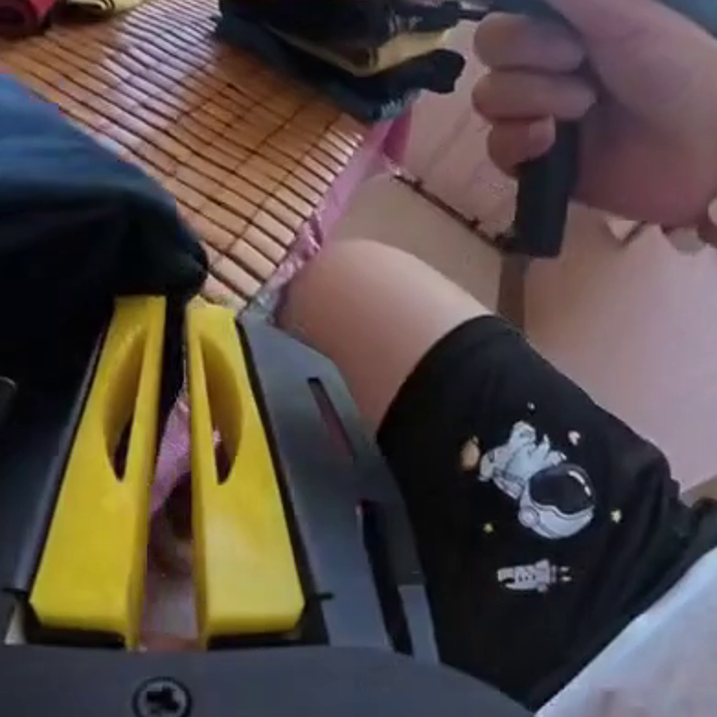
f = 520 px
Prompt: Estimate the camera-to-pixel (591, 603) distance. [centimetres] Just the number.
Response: 28.3

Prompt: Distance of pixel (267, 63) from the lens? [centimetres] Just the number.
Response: 68.1

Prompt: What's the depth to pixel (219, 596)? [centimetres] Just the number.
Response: 6.5

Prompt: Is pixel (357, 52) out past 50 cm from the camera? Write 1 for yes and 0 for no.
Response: 1

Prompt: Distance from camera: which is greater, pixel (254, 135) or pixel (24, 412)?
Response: pixel (254, 135)

